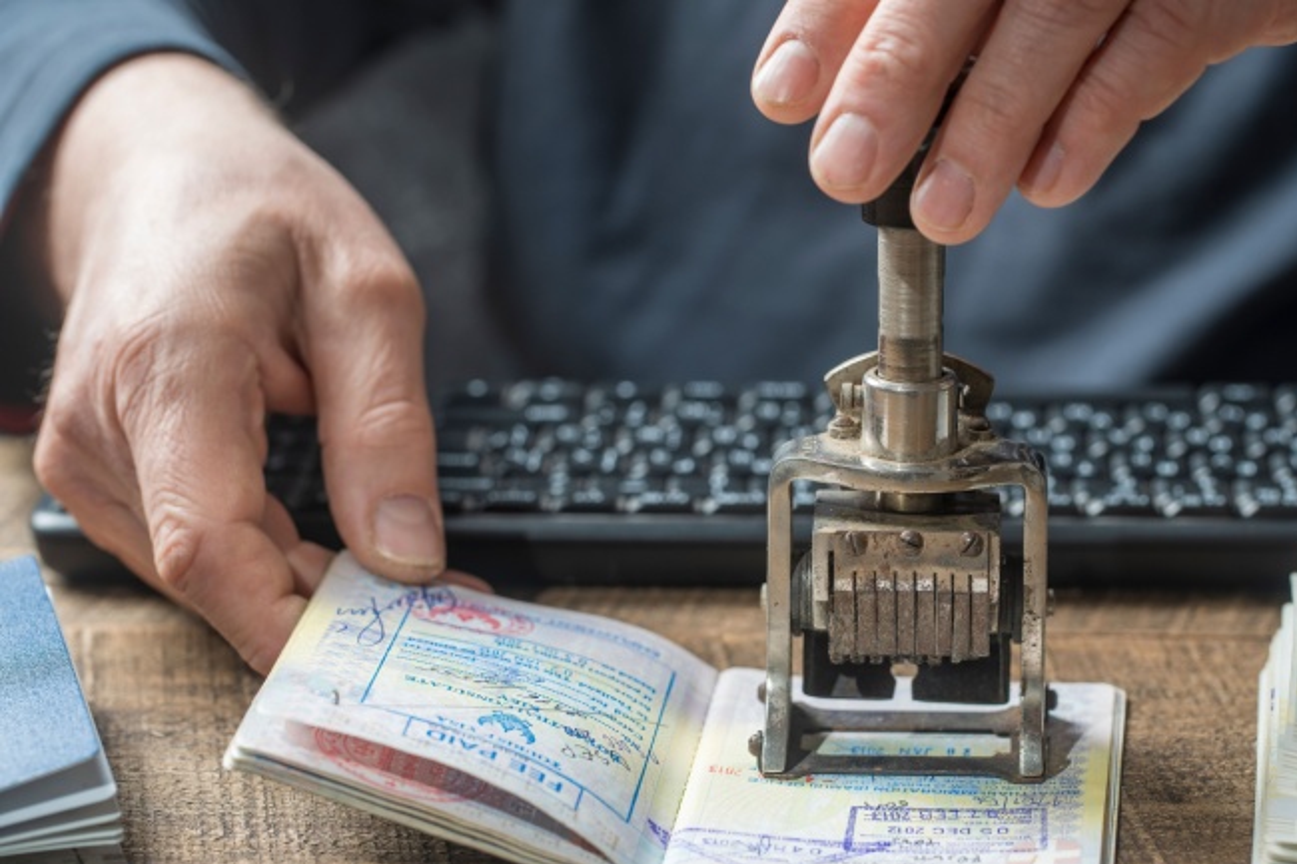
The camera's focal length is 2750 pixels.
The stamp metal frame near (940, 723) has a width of 5.7 cm.
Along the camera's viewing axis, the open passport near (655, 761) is 56.4 cm out.
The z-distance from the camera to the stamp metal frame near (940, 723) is 57.5 cm.
